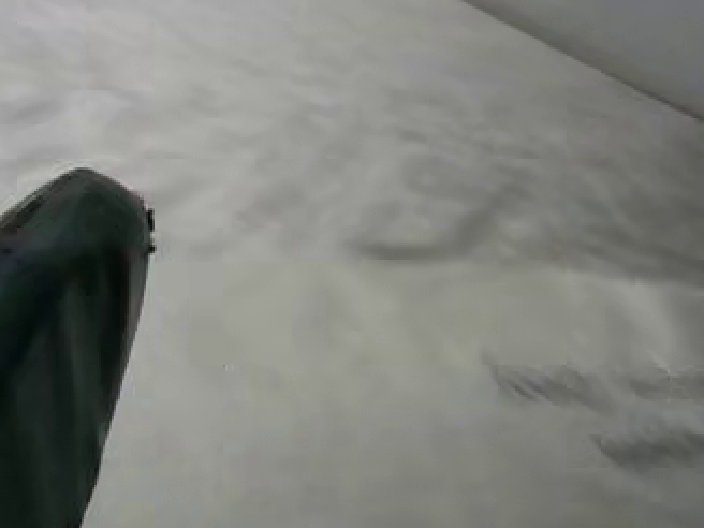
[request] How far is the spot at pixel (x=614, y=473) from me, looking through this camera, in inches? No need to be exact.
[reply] It's about 17 inches away.
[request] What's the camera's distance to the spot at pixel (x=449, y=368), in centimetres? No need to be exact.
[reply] It's 44 centimetres away.
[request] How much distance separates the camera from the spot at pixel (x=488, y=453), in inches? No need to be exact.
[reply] 16 inches.
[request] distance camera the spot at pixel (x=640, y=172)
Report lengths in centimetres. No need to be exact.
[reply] Depth: 110 centimetres.
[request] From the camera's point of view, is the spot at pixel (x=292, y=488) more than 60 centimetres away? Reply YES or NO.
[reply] NO.
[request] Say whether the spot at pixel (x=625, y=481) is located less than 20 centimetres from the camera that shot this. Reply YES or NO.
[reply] NO.
